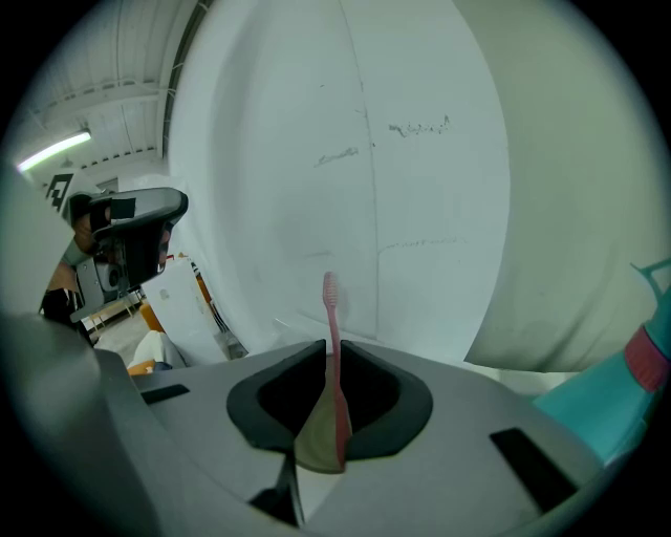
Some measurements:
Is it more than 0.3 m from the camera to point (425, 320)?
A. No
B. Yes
A.
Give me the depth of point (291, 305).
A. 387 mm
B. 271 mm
B.
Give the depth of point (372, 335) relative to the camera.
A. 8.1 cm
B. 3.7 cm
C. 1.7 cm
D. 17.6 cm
D.
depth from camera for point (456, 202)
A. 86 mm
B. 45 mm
A.
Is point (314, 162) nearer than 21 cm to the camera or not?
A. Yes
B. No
A.
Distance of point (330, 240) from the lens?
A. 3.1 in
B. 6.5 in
B.
